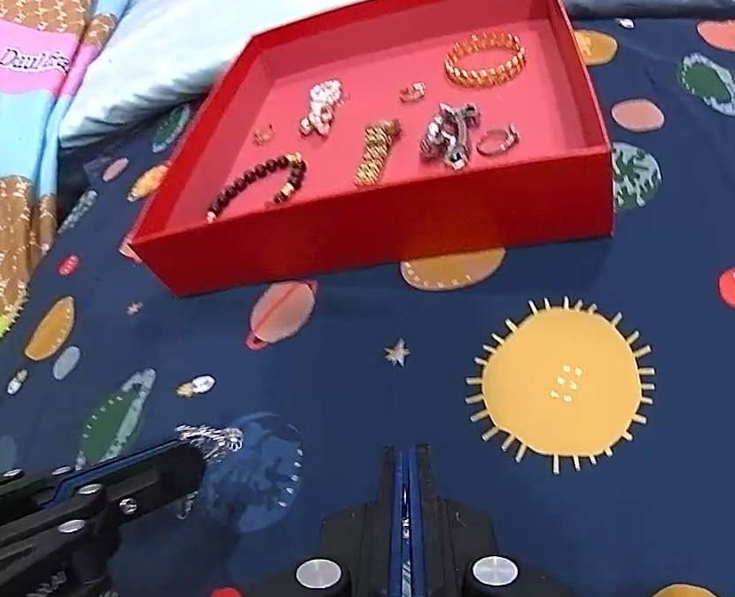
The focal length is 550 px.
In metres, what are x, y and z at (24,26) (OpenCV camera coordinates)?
(-0.482, -0.383, 0.587)

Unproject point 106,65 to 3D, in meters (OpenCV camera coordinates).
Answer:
(-0.321, -0.286, 0.575)

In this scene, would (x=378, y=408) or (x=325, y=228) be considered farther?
(x=325, y=228)

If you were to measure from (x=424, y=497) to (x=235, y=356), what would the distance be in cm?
18.5

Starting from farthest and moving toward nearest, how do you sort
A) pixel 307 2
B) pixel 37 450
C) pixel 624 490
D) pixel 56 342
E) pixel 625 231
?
pixel 307 2 → pixel 56 342 → pixel 37 450 → pixel 625 231 → pixel 624 490

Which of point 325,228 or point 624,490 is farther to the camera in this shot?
point 325,228

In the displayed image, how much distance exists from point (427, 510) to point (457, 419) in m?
0.114

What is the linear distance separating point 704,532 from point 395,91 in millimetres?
324

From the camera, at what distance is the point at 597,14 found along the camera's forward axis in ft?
1.164

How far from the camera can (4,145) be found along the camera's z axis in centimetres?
50.2

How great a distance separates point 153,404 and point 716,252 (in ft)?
0.919

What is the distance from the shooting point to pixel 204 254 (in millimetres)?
274

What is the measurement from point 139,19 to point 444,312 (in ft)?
2.302

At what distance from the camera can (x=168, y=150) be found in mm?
451

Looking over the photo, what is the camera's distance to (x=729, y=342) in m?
0.179

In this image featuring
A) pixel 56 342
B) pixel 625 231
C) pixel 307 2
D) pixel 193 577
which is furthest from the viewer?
pixel 307 2

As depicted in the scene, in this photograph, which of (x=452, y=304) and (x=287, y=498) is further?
(x=452, y=304)

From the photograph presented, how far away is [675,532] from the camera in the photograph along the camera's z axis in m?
0.148

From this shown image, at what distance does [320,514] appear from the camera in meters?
0.200

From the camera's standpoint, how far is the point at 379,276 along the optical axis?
10.30 inches

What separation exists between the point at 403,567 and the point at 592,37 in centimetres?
37.3

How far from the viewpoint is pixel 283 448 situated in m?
0.224

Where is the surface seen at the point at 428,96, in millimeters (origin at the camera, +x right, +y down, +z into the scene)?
(39, -135, 347)
